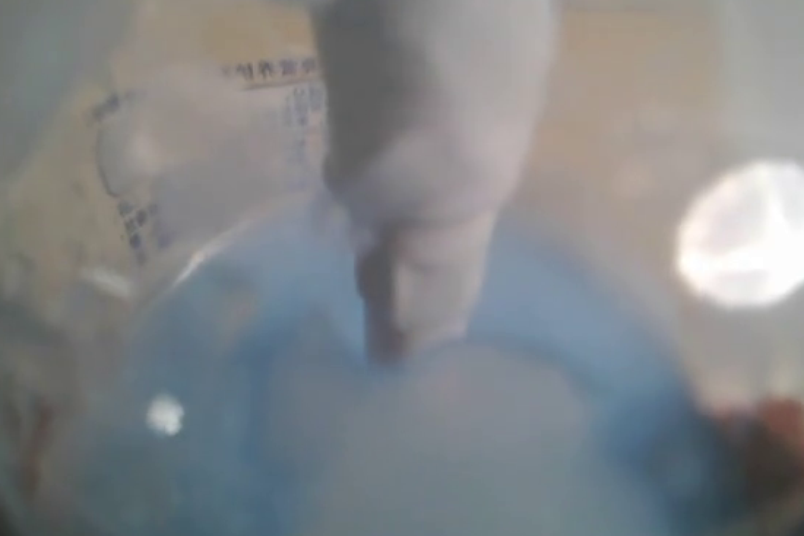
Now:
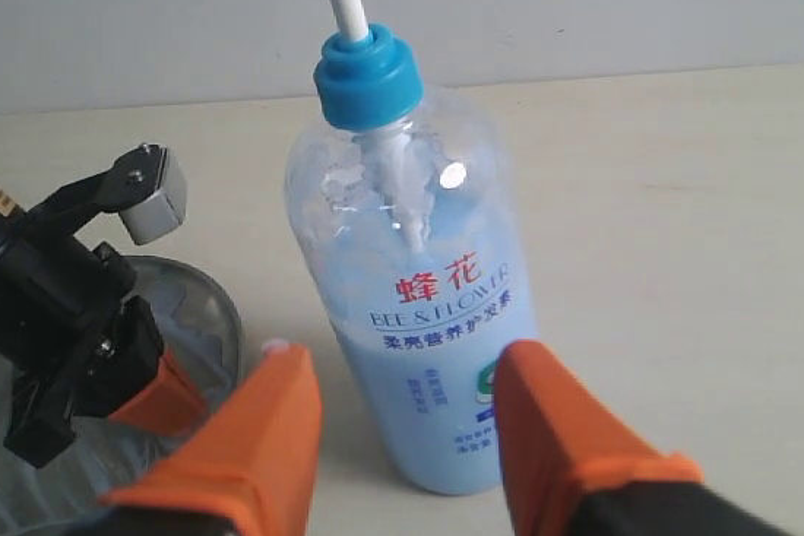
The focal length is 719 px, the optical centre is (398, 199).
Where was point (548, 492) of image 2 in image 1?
on the gripper
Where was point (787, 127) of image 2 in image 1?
out of view
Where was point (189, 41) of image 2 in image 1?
out of view
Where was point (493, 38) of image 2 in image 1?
out of view
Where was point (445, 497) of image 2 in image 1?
out of view
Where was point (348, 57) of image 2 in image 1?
out of view
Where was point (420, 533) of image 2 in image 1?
out of view
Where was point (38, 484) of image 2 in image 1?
out of view
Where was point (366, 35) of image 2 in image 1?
out of view
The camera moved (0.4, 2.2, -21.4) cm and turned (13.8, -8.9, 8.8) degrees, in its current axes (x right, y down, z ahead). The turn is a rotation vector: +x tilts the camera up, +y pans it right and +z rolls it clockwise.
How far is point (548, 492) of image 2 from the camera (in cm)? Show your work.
Match in image 1: it moves with the camera, so can't triangulate
Depth by eye: about 8.0 cm
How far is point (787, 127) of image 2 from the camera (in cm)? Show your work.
Match in image 1: out of view, so can't triangulate
Depth by eye: about 48.1 cm
